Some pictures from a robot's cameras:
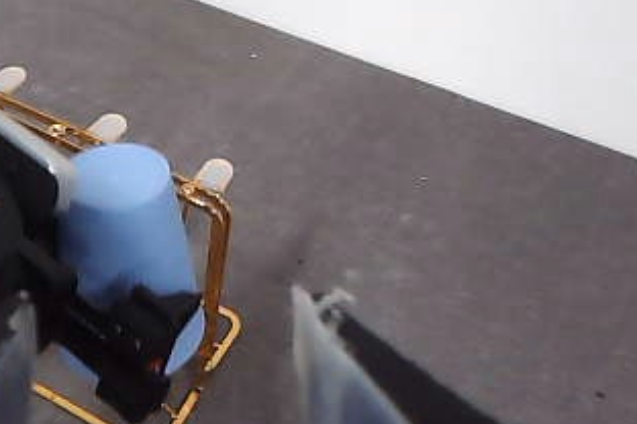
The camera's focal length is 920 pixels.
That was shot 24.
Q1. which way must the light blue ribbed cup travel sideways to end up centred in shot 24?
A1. right

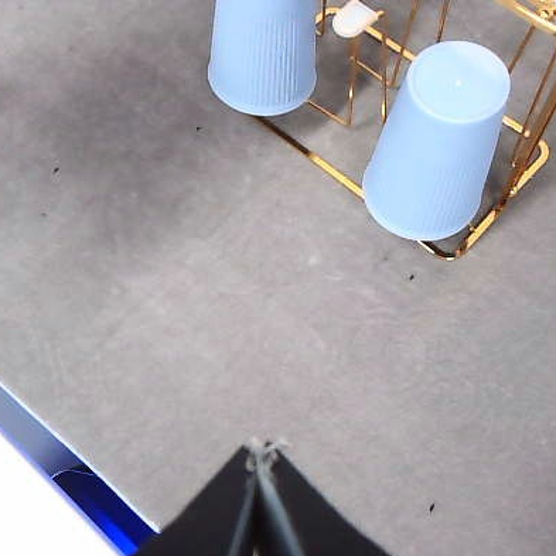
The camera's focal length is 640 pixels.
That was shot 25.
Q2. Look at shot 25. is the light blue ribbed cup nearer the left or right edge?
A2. right

